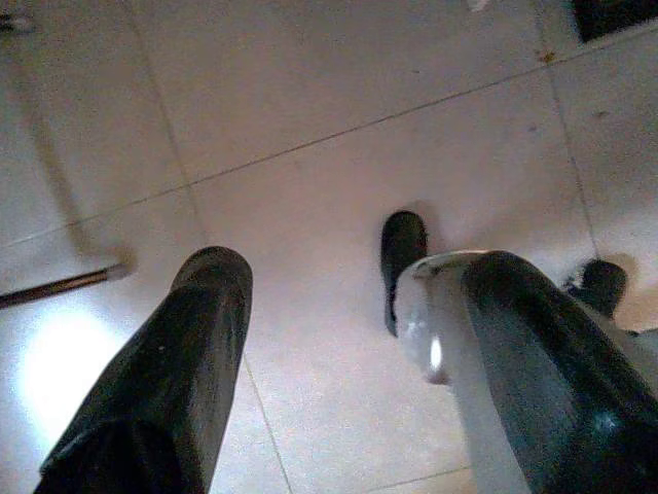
* **depth reading for the thin rod at pixel [58, 286]:** 24.7 inches
* **the surface at [100, 315] depth estimate:** 27.9 inches
* **the surface at [599, 372] camera depth:** 2.4 inches
* **lens-to-surface at [586, 170] distance:** 24.3 inches
* **viewer distance to the surface at [554, 245]:** 25.0 inches
